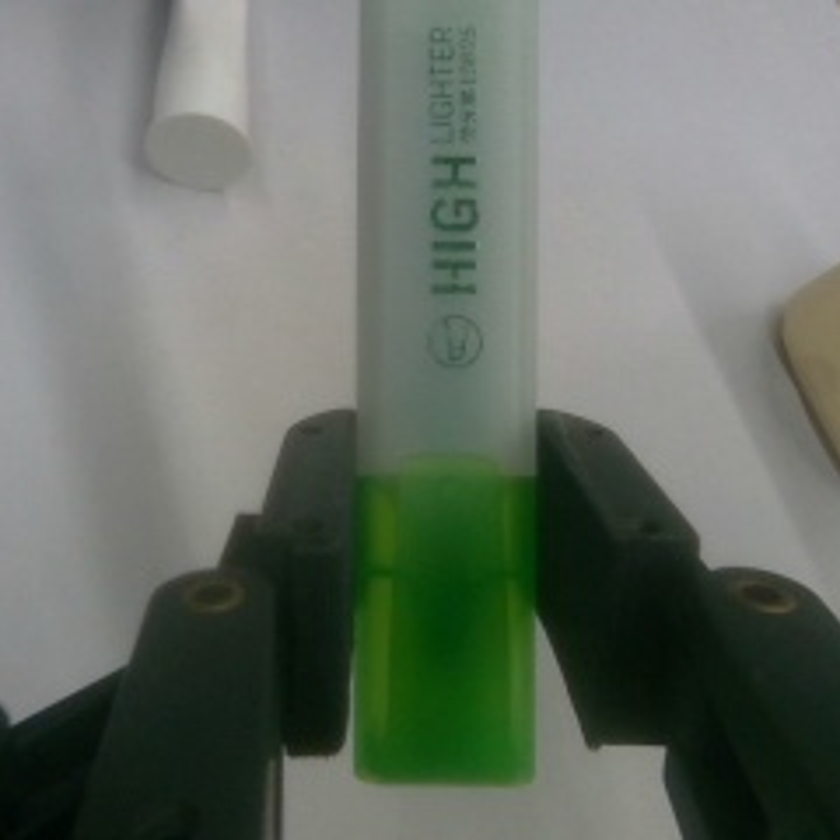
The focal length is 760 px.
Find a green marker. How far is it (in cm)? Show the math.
Position in the image: (446, 180)
Endpoints: (358, 391), (533, 392)
Size in pixels = √((533 − 358)² + (392 − 391)²) = 175 px
True size ≈ 2.0 cm
Depth = focal length × true size ÷ size in pixels = 760 × 2.0 ÷ 175 = 8.7 cm
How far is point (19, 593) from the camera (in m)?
0.155
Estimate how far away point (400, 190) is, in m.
0.086
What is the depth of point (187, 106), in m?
0.185
